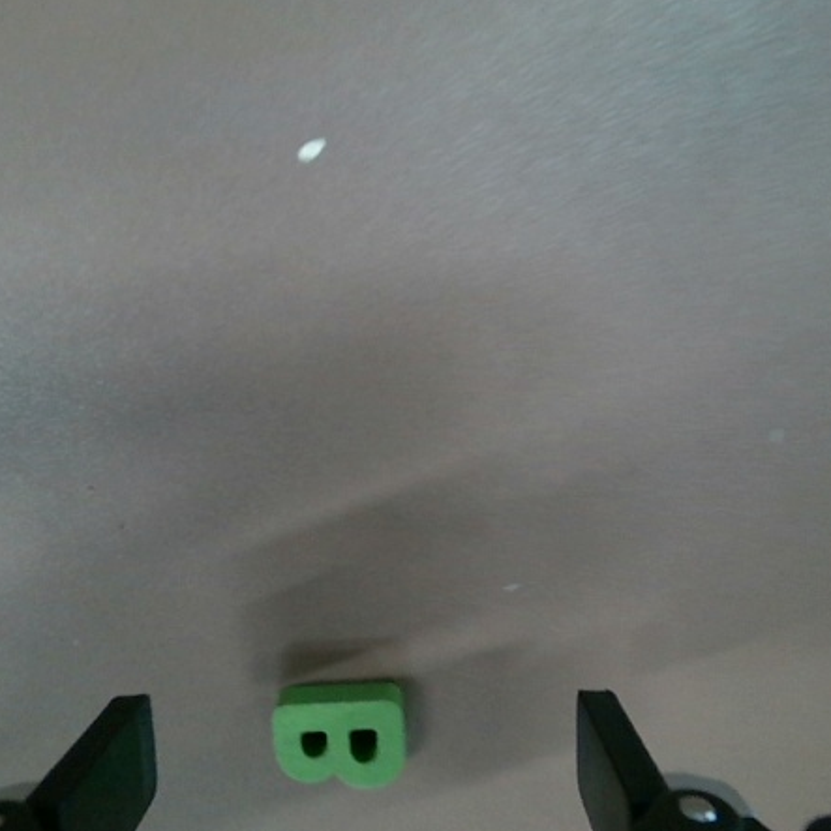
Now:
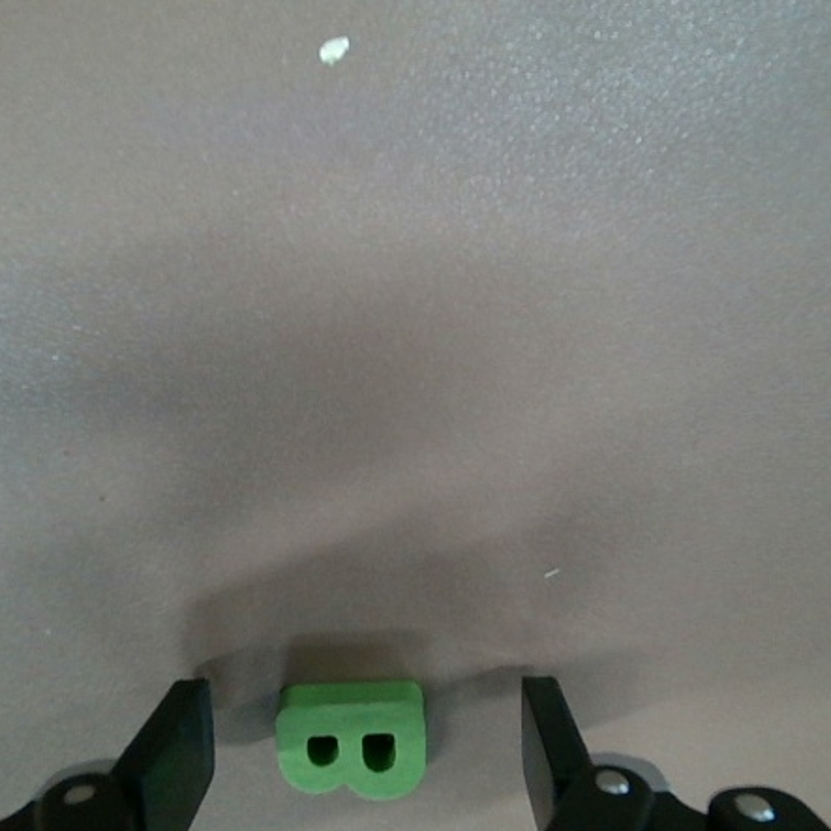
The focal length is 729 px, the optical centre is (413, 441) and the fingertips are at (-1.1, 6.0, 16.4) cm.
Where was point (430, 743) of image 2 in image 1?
[411, 736]
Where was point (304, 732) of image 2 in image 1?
[297, 728]
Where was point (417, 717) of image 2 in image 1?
[397, 715]
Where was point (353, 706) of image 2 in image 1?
[340, 704]
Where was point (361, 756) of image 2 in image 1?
[348, 749]
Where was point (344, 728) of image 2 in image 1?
[332, 724]
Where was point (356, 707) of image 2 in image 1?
[342, 705]
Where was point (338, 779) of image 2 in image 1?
[328, 769]
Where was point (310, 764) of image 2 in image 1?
[303, 756]
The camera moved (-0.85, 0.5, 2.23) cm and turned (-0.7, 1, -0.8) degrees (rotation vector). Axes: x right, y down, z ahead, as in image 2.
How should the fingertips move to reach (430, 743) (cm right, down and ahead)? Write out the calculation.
Match in image 1: (411, 736)
Lens distortion: small
Corrected for the turn = (411, 736) rotated by (0.7, -1, 0.8) degrees = (394, 726)
Shift in x = 394 - 430 = -36 px
Pixels from centre = 394 - 413 = -19 px
Depth = (focal length * move right - pixels from centre * move ahead) / shift = (729 * (-0.85) - (-19) * 2.23) / (-36) = (-619.65 - (-42.37)) / (-36) = -577.28 / (-36) = 16.0 cm
Right of the camera = (x - centre x) * depth / focal length = (430 - 413) * 16.0 / 729 = 0.4 cm
Down from the camera = (y - centre y) * depth / focal length = (743 - 441) * 16.0 / 729 = 6.6 cm
Offset = (right, down, depth) - fingertips = (0.4, 6.6, 16.0) - (-1.1, 6.0, 16.4) = (1.5, 0.6, -0.4) cm
Would the fingertips close on that exact spot? yes
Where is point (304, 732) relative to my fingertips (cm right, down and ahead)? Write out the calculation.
Match in image 1: (297, 728)
Lens distortion: small
Corrected for the turn = (297, 728) rotated by (0.7, -1, 0.8) degrees = (281, 717)
Shift in x = 281 - 304 = -23 px
Pixels from centre = 281 - 413 = -132 px
Depth = (focal length * move right - pixels from centre * move ahead) / shift = (729 * (-0.85) - (-132) * 2.23) / (-23) = (-619.65 - (-294.36)) / (-23) = -325.29 / (-23) = 14.1 cm
Right of the camera = (x - centre x) * depth / focal length = (304 - 413) * 14.1 / 729 = -2.1 cm
Down from the camera = (y - centre y) * depth / focal length = (732 - 441) * 14.1 / 729 = 5.6 cm
Offset = (right, down, depth) - fingertips = (-2.1, 5.6, 14.1) - (-1.1, 6.0, 16.4) = (-1.0, -0.4, -2.3) cm
Would the fingertips close on that exact spot? yes
